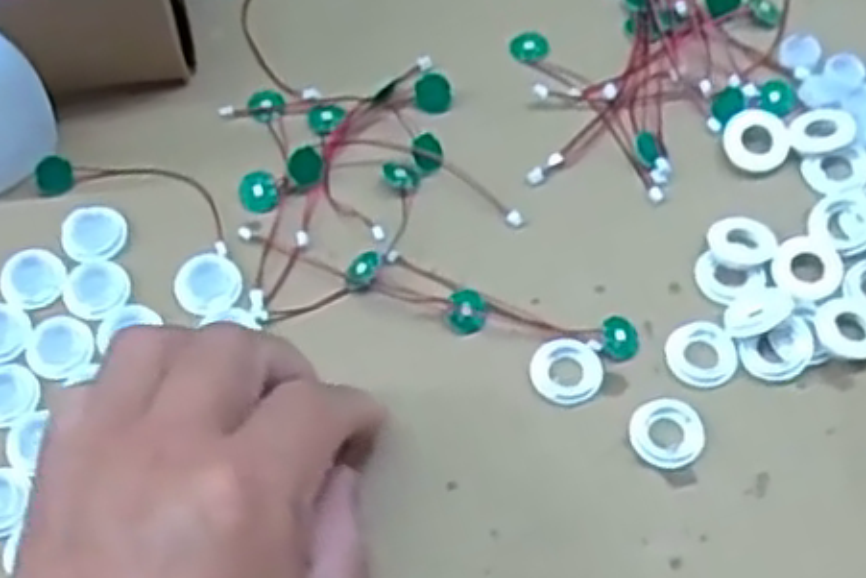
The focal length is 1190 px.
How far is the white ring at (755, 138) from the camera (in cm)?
42.4
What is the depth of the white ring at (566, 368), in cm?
39.3
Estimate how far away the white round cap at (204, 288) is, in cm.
41.4
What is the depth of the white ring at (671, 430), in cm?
38.3
